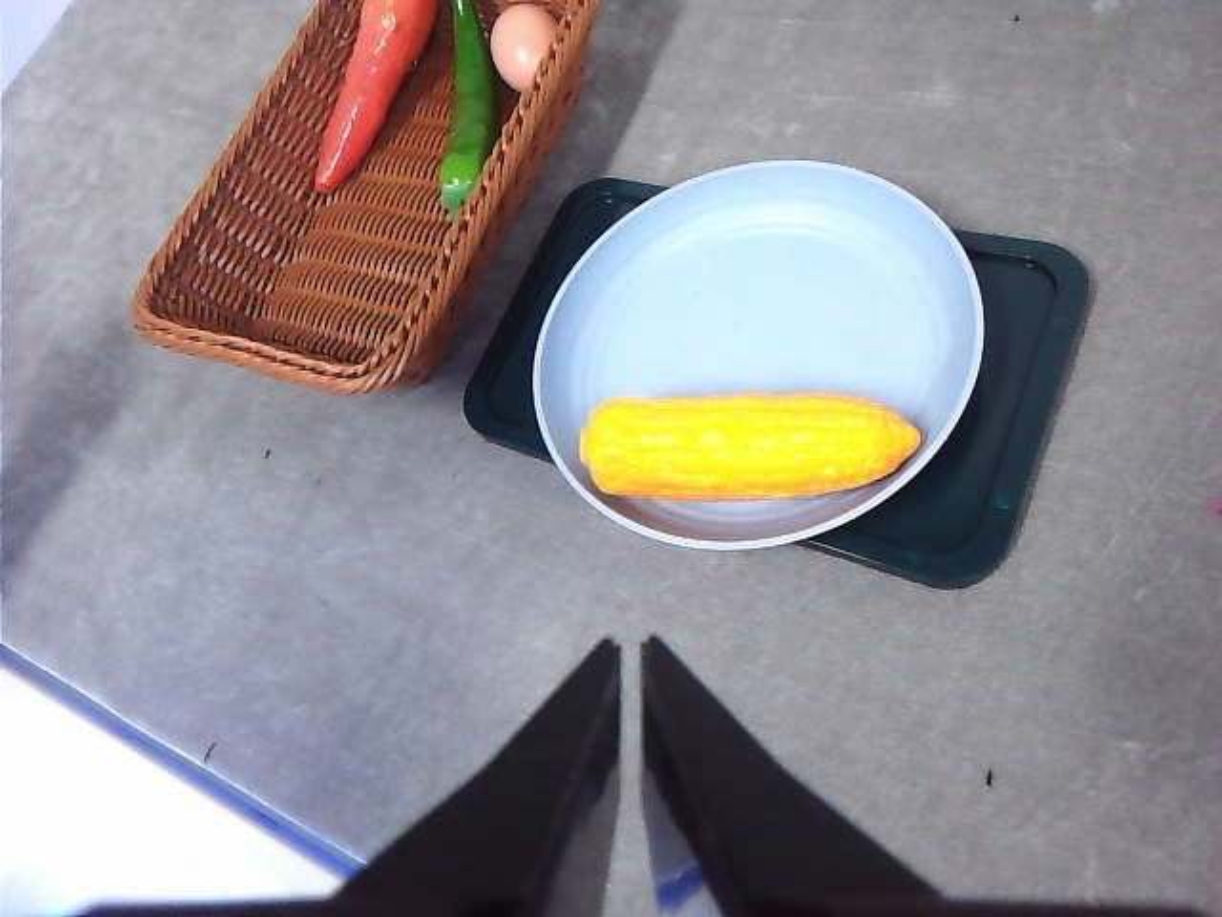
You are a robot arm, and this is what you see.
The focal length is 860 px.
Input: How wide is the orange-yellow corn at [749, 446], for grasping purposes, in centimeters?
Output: 4.3 centimeters.
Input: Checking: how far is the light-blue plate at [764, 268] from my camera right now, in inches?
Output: 16.6 inches.
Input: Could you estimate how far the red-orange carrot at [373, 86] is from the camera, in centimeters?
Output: 51.5 centimeters.
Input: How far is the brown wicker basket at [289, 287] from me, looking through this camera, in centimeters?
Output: 51.7 centimeters.
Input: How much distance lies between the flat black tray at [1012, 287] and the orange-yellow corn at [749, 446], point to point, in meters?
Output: 0.146 meters.
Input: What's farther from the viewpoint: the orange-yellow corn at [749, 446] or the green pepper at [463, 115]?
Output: The green pepper.
